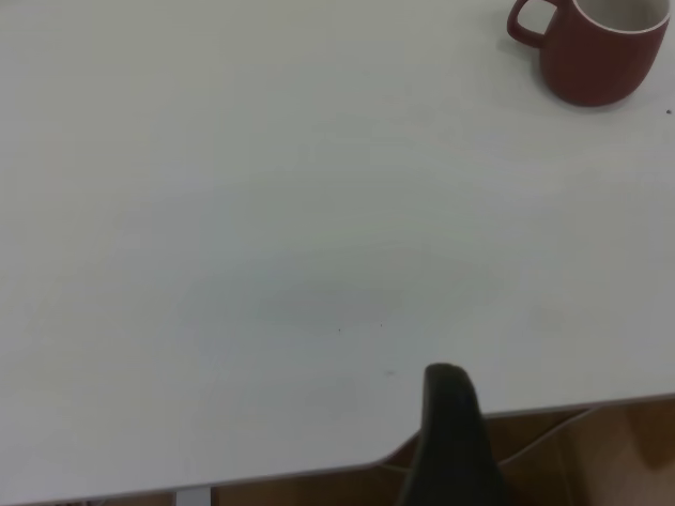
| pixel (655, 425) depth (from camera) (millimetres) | 1350 |
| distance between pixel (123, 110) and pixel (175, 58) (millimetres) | 72 |
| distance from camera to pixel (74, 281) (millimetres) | 509 |
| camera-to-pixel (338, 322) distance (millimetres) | 494 |
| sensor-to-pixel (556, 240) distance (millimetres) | 525 |
